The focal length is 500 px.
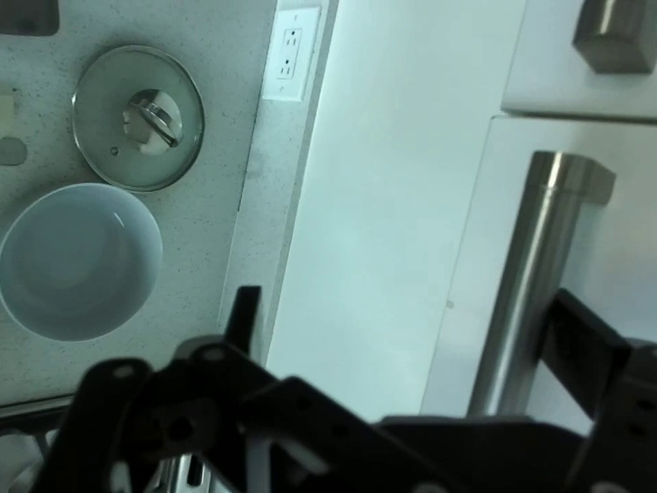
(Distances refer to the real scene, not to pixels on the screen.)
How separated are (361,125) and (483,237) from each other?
1.577 feet

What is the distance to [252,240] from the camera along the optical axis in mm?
741

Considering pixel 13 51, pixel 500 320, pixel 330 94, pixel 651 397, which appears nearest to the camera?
pixel 651 397

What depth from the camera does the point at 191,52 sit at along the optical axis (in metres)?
0.638

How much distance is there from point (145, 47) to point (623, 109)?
54.8cm

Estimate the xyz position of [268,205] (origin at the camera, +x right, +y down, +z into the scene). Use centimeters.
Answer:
(-8.8, -6.0, 72.4)

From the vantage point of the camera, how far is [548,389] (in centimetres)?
19.5

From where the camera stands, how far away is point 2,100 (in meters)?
0.483

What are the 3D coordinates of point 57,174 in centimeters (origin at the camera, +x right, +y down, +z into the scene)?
(-30.3, -8.1, 54.6)

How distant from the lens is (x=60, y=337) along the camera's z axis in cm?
52.5

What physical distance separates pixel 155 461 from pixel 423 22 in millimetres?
589

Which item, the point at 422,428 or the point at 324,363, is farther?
the point at 324,363

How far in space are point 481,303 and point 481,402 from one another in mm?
40

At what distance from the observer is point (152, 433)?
108 millimetres

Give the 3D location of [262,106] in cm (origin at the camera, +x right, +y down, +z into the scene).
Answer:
(-9.8, -20.6, 73.3)

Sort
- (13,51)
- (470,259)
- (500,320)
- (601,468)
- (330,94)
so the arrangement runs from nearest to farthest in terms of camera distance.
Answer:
(601,468)
(500,320)
(470,259)
(13,51)
(330,94)

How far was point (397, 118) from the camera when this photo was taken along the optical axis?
60.8 centimetres

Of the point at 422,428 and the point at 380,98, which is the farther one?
the point at 380,98

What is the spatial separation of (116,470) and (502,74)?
0.546 m

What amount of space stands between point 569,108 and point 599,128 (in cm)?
1.2

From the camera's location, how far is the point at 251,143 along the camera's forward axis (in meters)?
0.748

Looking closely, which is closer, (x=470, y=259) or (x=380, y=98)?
(x=470, y=259)

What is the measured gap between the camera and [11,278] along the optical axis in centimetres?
50.5
